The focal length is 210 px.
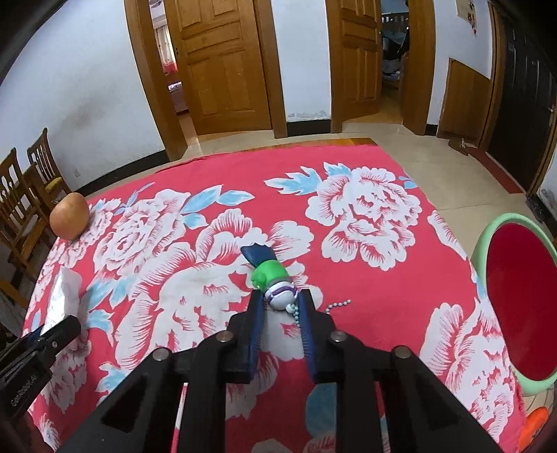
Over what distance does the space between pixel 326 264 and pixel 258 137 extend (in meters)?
1.681

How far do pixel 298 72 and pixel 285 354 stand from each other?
1.605 metres

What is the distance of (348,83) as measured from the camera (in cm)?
144.7

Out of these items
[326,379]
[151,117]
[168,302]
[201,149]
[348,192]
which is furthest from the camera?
[201,149]

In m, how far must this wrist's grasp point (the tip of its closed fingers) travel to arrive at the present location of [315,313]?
0.037

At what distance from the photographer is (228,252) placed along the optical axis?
161 millimetres

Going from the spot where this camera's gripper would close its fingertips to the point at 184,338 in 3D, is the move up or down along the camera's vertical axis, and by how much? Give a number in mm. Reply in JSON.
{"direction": "down", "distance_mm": 26}

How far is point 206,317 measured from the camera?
0.128 meters

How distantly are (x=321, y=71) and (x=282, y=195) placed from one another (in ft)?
4.952

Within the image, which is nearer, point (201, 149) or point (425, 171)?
point (425, 171)

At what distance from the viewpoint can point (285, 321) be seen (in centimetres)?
12.3

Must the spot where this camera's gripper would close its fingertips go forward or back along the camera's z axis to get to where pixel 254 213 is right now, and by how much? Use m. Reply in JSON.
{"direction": "forward", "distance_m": 0.058}

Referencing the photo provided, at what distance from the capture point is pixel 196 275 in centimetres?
15.0

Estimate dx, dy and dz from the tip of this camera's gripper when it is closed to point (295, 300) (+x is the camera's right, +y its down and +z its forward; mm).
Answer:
(8, -3, -9)

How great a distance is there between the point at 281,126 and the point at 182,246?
62.01 inches

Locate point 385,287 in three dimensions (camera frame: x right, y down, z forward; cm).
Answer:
(7.1, 3.0, 12.8)

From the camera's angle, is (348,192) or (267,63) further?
(267,63)

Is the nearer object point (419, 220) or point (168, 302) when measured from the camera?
point (168, 302)

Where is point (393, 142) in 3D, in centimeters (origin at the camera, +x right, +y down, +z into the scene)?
(91.5, -79.5, 139.5)

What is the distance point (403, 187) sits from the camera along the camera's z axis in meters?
0.192

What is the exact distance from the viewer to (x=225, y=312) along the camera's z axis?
0.130m

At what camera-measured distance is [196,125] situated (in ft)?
5.698

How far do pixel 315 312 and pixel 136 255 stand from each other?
17.1 centimetres

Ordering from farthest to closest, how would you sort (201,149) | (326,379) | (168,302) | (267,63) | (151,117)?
1. (201,149)
2. (151,117)
3. (267,63)
4. (168,302)
5. (326,379)

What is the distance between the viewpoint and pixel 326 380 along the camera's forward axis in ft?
0.210

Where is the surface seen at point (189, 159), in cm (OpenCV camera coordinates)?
(-70.9, -66.2, 150.5)

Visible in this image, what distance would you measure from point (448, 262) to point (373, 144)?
0.665 ft
